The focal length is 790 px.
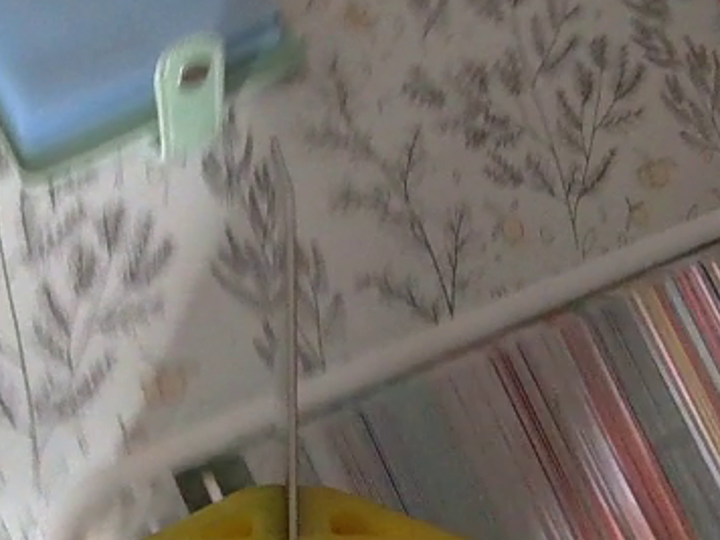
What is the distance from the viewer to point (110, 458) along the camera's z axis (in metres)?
0.23

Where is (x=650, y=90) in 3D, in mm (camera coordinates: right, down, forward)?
(115, -72, 323)

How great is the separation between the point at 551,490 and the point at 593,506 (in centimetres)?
1.3

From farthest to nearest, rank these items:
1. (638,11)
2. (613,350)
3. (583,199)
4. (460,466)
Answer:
(638,11) > (583,199) > (613,350) > (460,466)

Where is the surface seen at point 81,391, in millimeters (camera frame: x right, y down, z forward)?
(-84, 37, 235)

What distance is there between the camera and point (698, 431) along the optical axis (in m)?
0.23

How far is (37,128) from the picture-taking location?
0.769 feet

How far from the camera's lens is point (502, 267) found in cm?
28.8

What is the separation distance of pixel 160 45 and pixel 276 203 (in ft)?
0.21

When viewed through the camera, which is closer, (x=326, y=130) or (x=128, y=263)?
(x=128, y=263)

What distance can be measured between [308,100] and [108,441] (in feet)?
0.43

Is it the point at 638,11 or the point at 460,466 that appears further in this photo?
the point at 638,11

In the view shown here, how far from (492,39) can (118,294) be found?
17.0 centimetres

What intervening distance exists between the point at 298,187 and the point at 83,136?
0.239ft

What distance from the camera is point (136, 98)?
0.807 feet

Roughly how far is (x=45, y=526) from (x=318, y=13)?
0.19 metres

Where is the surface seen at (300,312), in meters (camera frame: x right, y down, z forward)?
(-0.020, 0.014, 0.261)

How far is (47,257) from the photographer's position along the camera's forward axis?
0.24m

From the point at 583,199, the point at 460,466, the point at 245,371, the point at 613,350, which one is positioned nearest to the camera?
the point at 460,466

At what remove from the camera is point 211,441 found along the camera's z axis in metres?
0.20

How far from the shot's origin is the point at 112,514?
0.641ft

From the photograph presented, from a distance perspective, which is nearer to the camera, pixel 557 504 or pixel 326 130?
pixel 557 504

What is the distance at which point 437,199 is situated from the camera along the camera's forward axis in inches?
11.20
